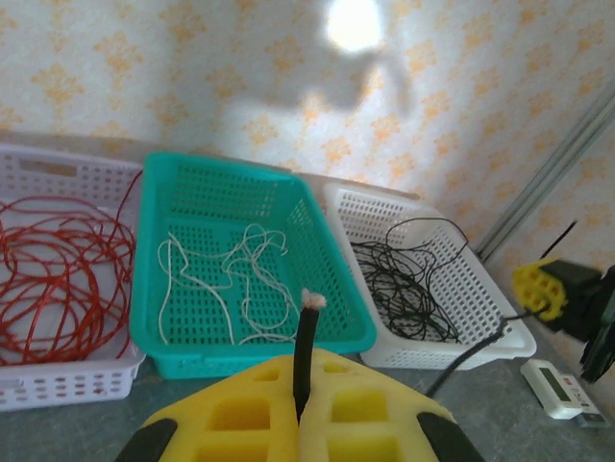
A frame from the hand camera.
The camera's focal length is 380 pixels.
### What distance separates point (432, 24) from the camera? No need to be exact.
57 centimetres.

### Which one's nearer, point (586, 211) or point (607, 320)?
Point (607, 320).

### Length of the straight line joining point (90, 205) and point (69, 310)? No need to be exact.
19 centimetres.

